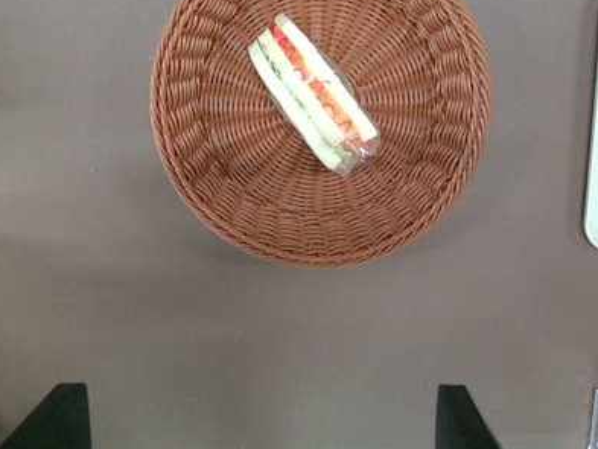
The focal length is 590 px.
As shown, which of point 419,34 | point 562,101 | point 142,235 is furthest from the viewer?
point 142,235

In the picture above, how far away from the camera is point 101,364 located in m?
0.65

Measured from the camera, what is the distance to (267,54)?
494 mm

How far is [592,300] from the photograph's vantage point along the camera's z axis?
621 millimetres

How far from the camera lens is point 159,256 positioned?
608 millimetres

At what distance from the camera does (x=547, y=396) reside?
66.0 cm

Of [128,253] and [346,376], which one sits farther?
[346,376]

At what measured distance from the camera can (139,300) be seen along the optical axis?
624 millimetres

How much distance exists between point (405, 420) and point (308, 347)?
0.14 m

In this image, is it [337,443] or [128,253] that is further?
[337,443]

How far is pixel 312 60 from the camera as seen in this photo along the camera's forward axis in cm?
47.0

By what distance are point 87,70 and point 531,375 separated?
0.56m

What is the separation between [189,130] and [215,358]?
0.837 feet

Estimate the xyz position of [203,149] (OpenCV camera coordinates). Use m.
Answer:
(-0.089, -0.070, 0.551)

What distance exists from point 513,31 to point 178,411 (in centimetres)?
52.8

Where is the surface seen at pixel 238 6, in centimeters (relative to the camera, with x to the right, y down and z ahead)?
(-5.3, -19.1, 51.1)

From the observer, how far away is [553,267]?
609mm

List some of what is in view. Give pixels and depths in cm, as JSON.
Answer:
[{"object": "sandwich", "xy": [312, 93], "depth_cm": 46.2}, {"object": "basket", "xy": [422, 187], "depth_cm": 55.2}]
